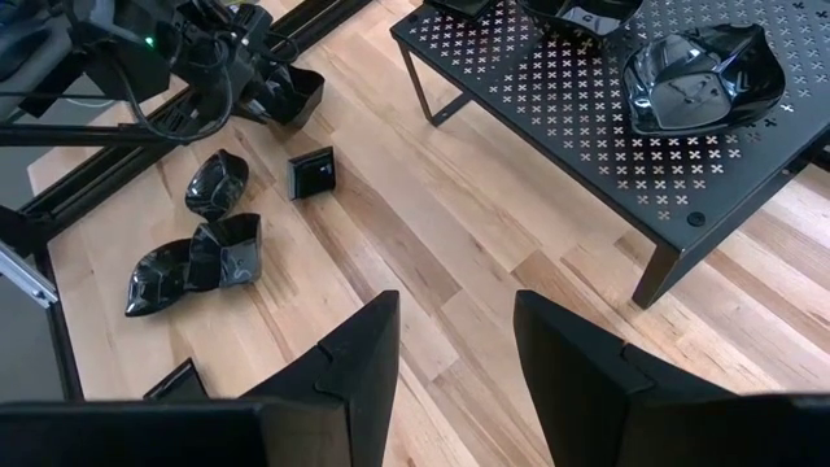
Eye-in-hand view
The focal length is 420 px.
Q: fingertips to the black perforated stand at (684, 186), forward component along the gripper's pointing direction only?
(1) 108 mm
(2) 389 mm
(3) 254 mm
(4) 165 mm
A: 4
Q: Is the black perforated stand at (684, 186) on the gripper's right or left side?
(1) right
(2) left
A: 1
